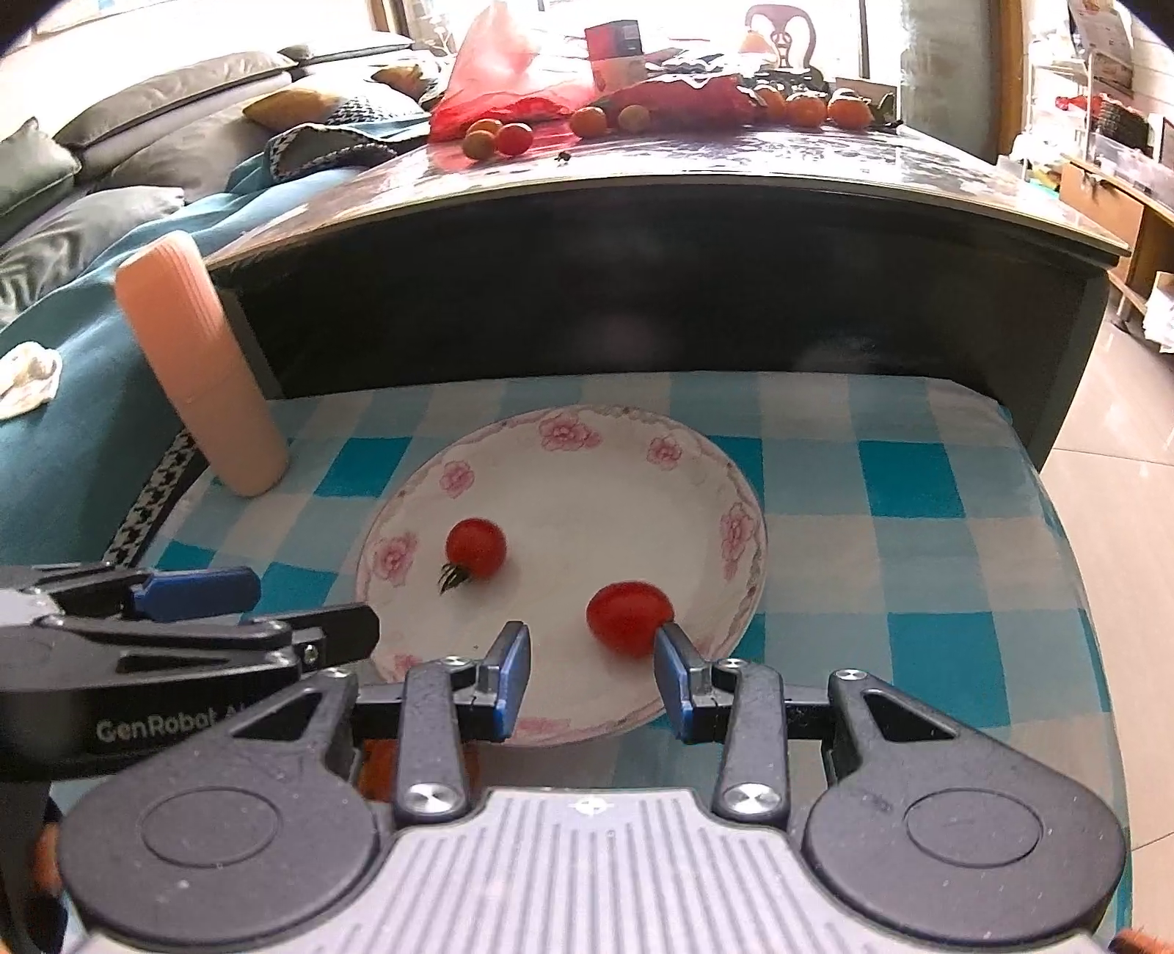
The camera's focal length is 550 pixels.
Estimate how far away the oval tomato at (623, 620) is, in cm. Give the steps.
True size ≈ 2.9 cm
Opposite edges: (607, 646), (648, 583)
Size in the image = √((648 − 607)² + (646 − 583)²) = 75 px
Distance from the camera = focal length × true size / size in the image = 550 × 2.9 / 75 = 21.3 cm
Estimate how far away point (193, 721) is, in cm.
8.3
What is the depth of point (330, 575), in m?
0.281
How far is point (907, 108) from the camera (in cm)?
157.5
